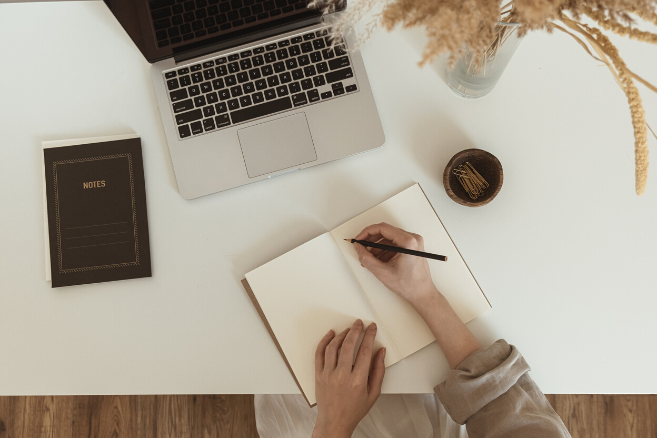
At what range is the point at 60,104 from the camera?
2.58 ft

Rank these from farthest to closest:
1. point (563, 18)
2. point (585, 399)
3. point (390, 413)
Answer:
point (585, 399), point (390, 413), point (563, 18)

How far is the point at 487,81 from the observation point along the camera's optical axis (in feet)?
2.32

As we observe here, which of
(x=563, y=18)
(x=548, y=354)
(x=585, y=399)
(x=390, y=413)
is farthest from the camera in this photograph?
(x=585, y=399)

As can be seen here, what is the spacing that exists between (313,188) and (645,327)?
65 cm

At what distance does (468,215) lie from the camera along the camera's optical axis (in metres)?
0.75

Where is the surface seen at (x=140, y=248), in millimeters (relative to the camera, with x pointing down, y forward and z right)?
(55, 748, -351)

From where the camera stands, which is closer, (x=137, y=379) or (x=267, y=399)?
(x=137, y=379)

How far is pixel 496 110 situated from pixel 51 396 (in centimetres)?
163

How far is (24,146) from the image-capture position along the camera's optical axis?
78cm

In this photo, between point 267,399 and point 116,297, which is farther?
point 267,399

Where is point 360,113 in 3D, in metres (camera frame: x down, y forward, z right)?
(-0.20, 0.74, 0.06)

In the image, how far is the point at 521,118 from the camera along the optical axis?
761 millimetres

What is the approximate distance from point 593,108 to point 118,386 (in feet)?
3.38

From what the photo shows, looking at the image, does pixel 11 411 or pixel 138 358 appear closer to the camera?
pixel 138 358

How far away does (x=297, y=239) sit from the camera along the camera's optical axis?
761mm

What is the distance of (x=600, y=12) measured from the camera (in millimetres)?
382

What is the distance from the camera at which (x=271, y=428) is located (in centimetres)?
98

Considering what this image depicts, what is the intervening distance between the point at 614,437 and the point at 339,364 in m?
1.18

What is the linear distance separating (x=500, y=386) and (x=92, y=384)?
73 centimetres

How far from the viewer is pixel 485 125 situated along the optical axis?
762mm

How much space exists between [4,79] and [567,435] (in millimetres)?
1214

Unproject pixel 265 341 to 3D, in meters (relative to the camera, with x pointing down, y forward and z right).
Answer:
(0.23, 0.74, -0.12)
